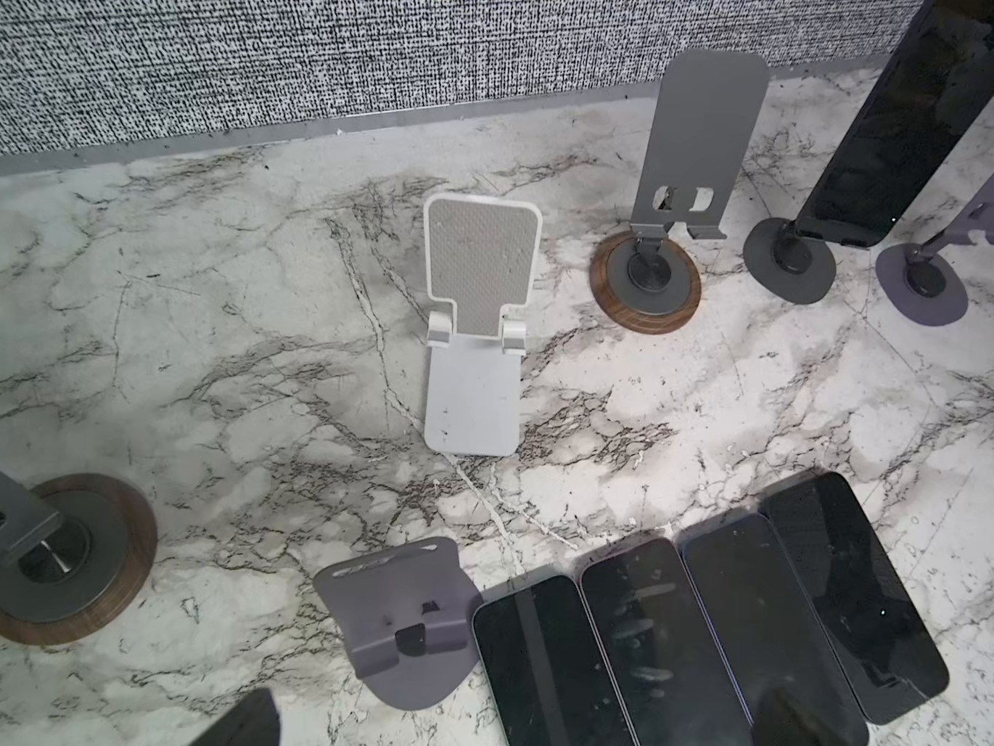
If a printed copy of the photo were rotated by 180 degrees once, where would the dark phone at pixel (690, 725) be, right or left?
Left.
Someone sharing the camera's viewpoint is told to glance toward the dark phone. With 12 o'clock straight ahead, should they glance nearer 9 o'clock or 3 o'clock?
3 o'clock.
